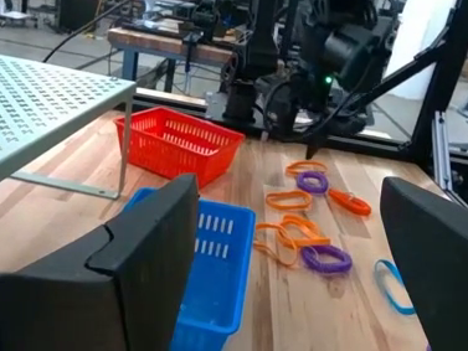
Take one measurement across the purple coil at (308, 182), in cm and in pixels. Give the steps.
Physical span: about 4.7 cm
Edges: (297, 182), (328, 182)
Span in the image = 328 - 297 = 31 px
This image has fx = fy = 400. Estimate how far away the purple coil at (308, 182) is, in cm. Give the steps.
Distance = focal length * physical span / span in the image = 400 * 4.7 / 31 = 60.6 cm
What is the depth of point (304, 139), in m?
0.714
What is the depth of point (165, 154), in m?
0.514
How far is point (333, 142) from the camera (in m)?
0.747
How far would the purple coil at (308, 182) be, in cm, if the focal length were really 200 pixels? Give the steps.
Distance = focal length * physical span / span in the image = 200 * 4.7 / 31 = 30.3 cm
